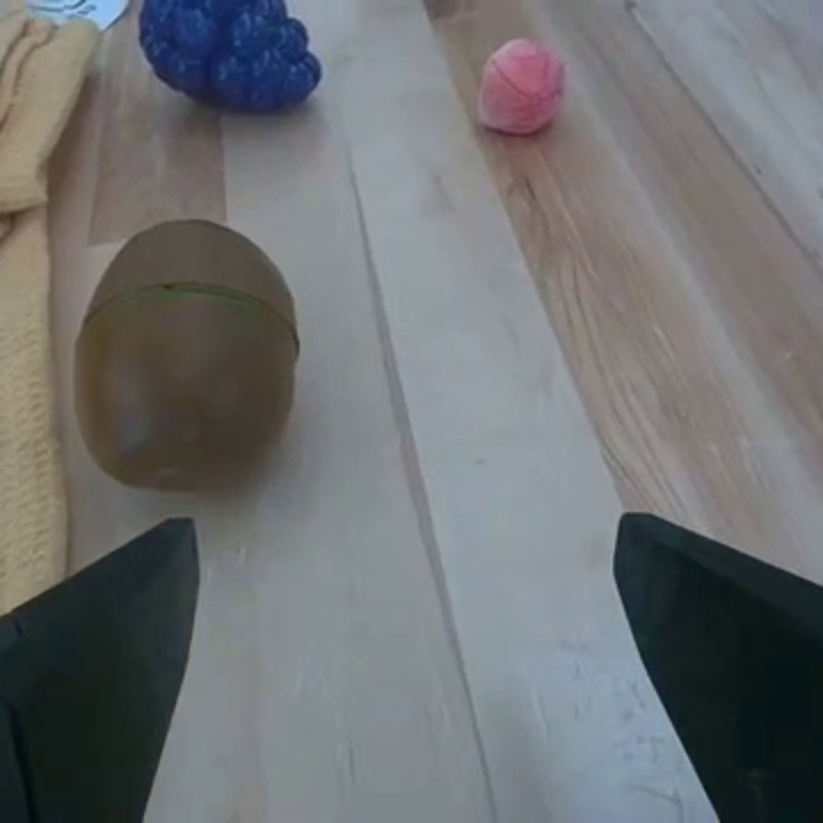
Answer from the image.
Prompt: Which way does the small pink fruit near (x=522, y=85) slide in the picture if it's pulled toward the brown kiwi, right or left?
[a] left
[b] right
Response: [a]

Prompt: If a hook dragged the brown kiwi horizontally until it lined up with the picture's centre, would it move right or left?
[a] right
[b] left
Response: [a]

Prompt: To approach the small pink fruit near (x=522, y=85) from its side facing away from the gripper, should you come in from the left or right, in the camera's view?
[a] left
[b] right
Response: [b]

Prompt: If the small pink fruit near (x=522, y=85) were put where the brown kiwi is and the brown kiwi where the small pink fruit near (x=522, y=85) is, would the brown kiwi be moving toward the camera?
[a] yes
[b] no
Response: [b]

